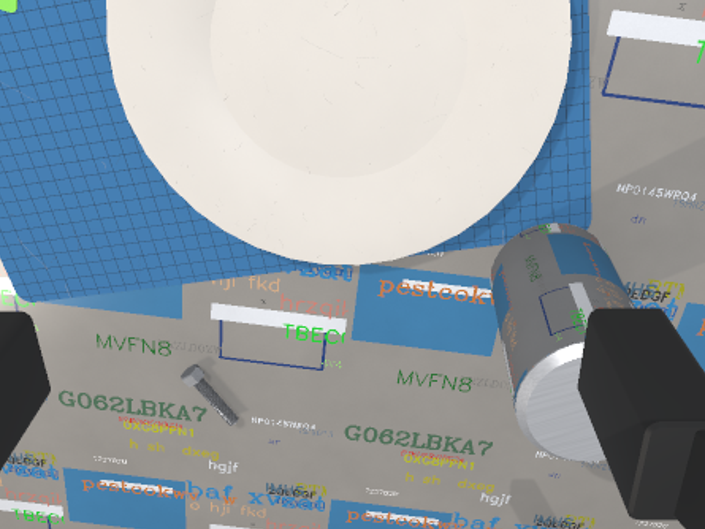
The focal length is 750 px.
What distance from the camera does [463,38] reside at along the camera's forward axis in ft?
1.185

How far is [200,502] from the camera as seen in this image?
0.525m

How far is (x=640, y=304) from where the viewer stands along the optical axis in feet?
1.403

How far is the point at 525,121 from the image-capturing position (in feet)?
1.209

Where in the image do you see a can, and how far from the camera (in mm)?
(552, 330), 319 mm

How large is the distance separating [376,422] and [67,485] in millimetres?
228

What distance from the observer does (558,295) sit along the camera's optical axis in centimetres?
33.8

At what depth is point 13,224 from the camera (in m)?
0.428

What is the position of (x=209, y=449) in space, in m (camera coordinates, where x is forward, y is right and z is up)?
(0.500, -0.096, -0.125)

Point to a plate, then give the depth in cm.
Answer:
(339,72), 37.2 cm

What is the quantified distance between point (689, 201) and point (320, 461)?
0.920 ft

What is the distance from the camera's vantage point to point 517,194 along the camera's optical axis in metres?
0.400

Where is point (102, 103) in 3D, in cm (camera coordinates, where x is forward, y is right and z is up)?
(39.2, -12.9, 8.3)

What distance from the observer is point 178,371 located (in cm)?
47.1

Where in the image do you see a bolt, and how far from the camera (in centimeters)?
(209, 395), 46.6 centimeters

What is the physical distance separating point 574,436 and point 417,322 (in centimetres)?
14.1

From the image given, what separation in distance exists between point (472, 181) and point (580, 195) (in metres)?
0.061
